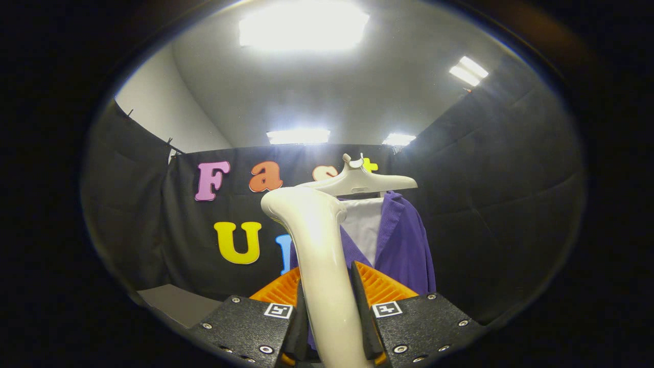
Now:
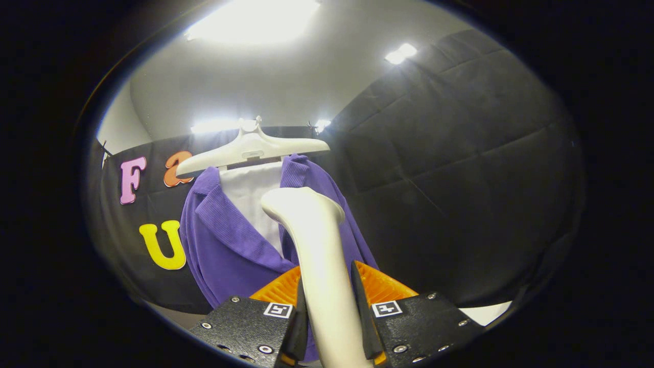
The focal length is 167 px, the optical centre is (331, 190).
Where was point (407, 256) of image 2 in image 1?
[459, 279]
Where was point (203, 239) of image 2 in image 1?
hidden
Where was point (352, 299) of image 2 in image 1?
on the gripper
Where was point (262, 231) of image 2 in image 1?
[362, 250]
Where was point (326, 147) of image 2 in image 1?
[414, 184]
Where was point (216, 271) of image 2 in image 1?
hidden
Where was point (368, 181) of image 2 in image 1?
[441, 206]
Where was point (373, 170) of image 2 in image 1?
[447, 197]
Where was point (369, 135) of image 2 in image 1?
[446, 163]
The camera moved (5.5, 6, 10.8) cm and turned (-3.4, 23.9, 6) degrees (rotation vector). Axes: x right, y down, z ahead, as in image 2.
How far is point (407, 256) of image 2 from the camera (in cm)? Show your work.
In image 1: (459, 279)
Lens distortion: too large to triangulate
Estimated depth ≈ 64.0 cm
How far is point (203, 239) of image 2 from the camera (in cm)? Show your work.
In image 1: hidden, so can't triangulate
Estimated depth ≈ 20.8 cm
